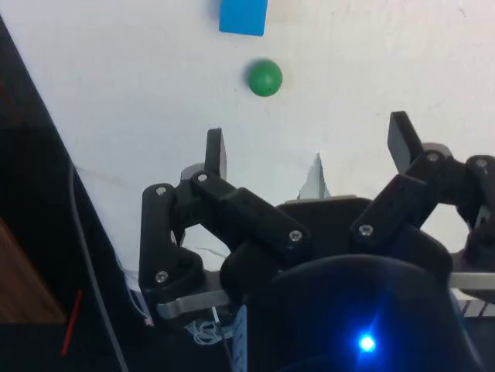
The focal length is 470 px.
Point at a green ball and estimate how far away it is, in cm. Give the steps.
Location: (265, 75)
Endpoints: (265, 60), (265, 96)
Apparent span = 96 - 60 = 36 px
Actual span: about 4.2 cm
Distance = focal length * actual span / apparent span = 470 * 4.2 / 36 = 54.8 cm
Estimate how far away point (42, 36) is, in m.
0.571
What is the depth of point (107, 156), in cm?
71.3
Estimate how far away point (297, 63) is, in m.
0.593
